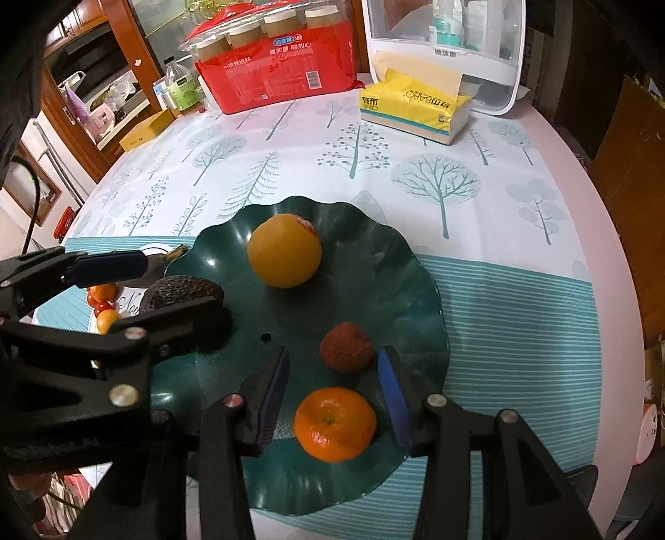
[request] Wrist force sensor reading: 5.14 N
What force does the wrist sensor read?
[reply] The wrist sensor reads 5.14 N.
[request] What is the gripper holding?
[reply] Nothing
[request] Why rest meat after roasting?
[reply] Resting lets the juices redistribute, so the meat stays moist when it is cut.
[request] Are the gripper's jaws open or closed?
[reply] The gripper's jaws are open.
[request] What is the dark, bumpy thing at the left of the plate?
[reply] An avocado
